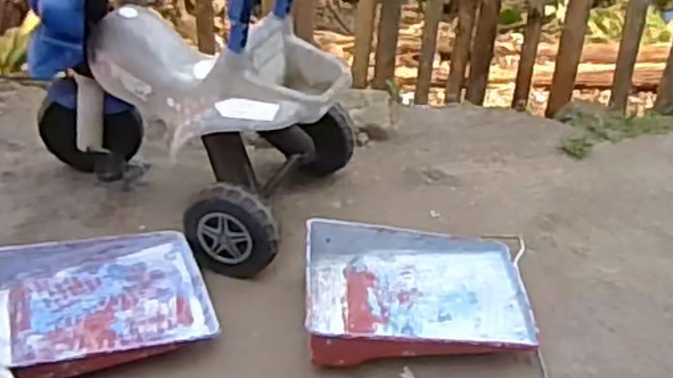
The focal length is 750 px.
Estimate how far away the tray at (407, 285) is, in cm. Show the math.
Endpoints: (304, 296), (529, 297)
Physical size: about 37.7 cm
Size in the image = sqrt((529 - 304)^2 + (297 - 296)^2) = 225 px
Depth = focal length * physical size / size in the image = 750 * 37.7 / 225 = 125.7 cm
